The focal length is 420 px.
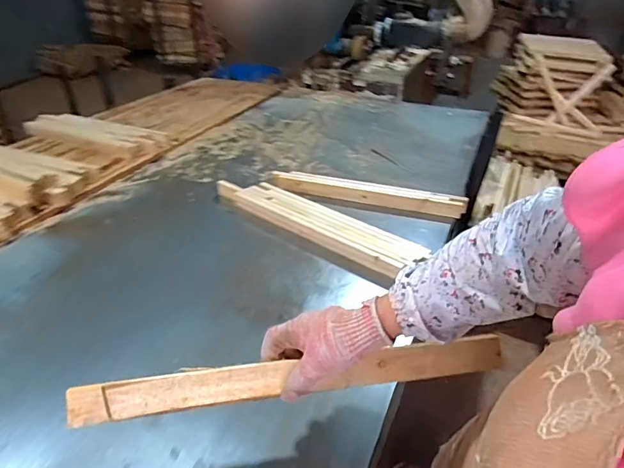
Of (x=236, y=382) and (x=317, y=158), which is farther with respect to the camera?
(x=317, y=158)

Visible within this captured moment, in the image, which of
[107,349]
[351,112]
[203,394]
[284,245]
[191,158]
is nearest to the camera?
[203,394]

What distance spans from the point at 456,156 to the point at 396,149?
0.642 ft

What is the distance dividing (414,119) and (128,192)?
106.1 centimetres

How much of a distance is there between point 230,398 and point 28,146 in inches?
51.56

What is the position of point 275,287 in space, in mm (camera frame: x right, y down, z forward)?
(-75, 108, 858)

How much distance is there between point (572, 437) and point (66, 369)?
0.726 m

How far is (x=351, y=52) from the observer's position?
1.974 metres

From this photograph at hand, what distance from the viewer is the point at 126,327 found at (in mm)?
775

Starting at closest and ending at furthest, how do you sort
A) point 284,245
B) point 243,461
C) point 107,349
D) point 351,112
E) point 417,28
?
1. point 243,461
2. point 107,349
3. point 284,245
4. point 351,112
5. point 417,28

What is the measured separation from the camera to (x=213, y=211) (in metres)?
1.094

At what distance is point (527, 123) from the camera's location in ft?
8.005

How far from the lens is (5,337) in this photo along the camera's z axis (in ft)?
2.383

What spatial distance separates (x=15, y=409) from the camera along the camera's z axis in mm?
624

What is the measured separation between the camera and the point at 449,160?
1.359 m

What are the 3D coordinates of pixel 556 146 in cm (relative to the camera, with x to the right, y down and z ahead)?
(130.4, -46.5, 225.5)

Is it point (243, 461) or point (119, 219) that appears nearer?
point (243, 461)

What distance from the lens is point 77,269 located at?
912 millimetres

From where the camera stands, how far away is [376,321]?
45.9cm

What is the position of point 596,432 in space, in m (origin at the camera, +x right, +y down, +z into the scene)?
(0.125, 0.087, 0.185)

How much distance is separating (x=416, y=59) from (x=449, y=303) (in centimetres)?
186.6

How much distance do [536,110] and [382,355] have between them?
2.481 metres
